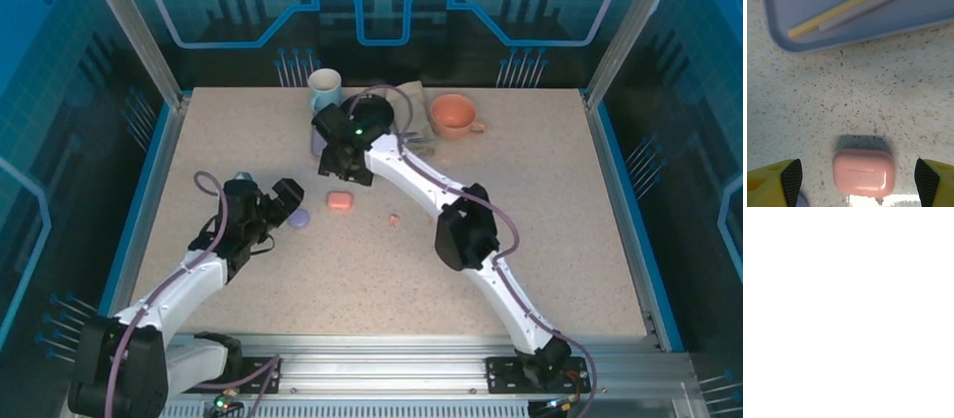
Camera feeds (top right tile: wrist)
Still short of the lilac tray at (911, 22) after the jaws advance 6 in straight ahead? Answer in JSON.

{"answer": false}

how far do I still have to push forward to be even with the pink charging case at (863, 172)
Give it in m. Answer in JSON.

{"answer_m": 0.041}

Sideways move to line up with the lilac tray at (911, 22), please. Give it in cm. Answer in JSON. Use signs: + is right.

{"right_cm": 4.6}

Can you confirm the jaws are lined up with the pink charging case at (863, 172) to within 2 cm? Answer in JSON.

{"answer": false}

